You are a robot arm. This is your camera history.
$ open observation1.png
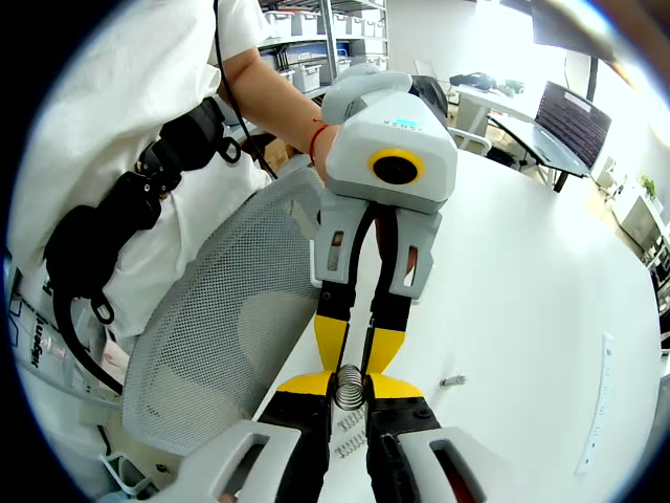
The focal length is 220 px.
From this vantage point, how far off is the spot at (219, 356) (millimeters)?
238 mm
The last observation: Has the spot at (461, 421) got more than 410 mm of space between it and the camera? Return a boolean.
false
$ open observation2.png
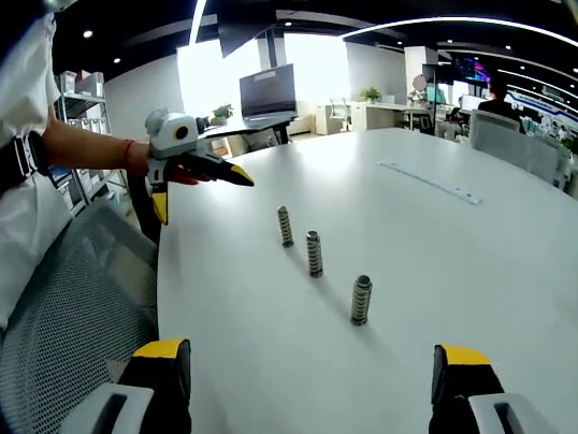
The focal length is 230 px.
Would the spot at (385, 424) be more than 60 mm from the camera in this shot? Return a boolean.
true
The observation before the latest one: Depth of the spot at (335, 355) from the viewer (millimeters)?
135 mm
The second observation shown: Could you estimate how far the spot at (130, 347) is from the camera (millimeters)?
181 mm
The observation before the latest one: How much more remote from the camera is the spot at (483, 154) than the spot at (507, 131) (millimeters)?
563 mm
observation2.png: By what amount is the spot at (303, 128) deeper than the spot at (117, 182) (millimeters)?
1888 mm
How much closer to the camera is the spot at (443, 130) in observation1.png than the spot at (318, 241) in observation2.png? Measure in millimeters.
154 mm
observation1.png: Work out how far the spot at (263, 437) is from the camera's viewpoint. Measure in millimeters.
48 mm
